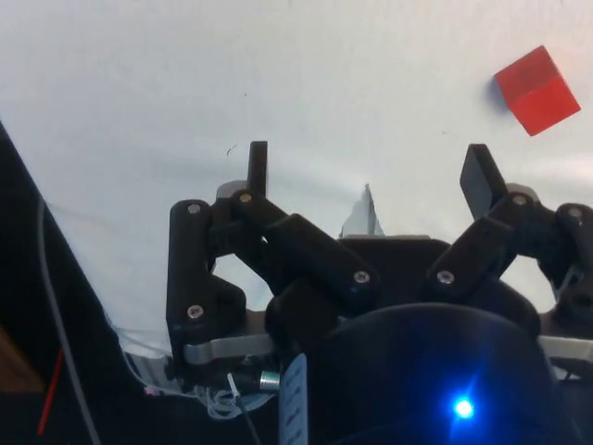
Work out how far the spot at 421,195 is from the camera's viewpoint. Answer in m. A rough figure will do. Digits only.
0.66
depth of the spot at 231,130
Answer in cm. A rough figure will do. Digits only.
58
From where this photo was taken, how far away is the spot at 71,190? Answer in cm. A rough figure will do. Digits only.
65
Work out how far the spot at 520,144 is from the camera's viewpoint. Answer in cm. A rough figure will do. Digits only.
60
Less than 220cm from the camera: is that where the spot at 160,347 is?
yes
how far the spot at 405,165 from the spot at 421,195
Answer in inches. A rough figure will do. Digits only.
2
